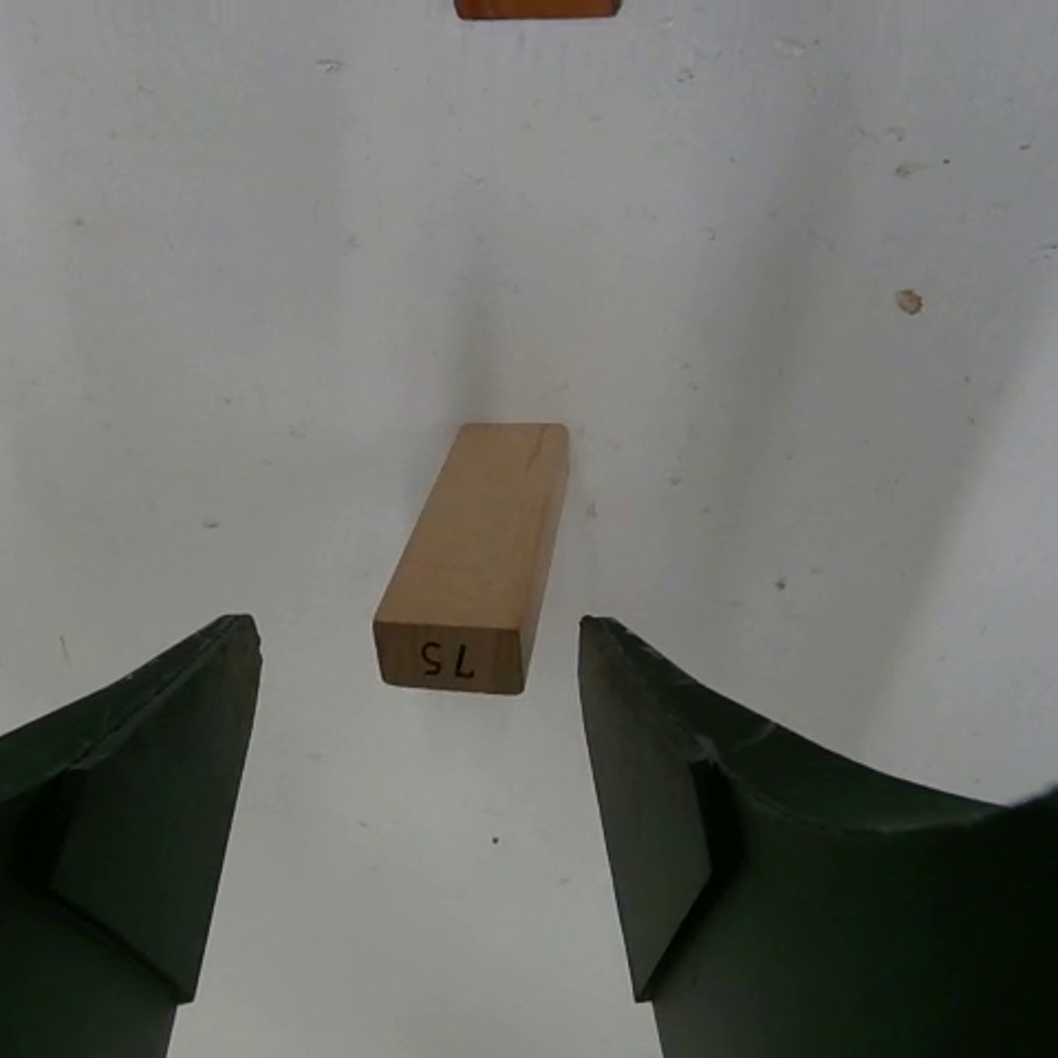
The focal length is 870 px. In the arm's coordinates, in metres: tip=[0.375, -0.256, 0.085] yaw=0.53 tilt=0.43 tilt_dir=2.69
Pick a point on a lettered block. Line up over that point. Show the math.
Lettered block: pixel (461, 607)
Where the gripper would land: (411, 635)
Gap right in the picture ≈ 0.010 m
Gap up in the picture ≈ 0.008 m
Picture right, in the arm's axes = (cos(yaw), sin(yaw)) = (cos(0.53), sin(0.53)) = (0.863, 0.506)
Picture up, in the arm's axes = (-sin(yaw), cos(yaw)) = (-0.506, 0.863)
Move = gap right × picture right + gap up × picture up = 0.010 × (0.863, 0.506) + 0.008 × (-0.506, 0.863) = (0.005, 0.012) m
New position = tip + move = (0.375, -0.256) + (0.005, 0.012) = (0.380, -0.244) m
Distance to move = √(0.005² + 0.012²) = 0.013 m
Already lined up (within 0.02 m)? 0.013 < 0.02, so yes
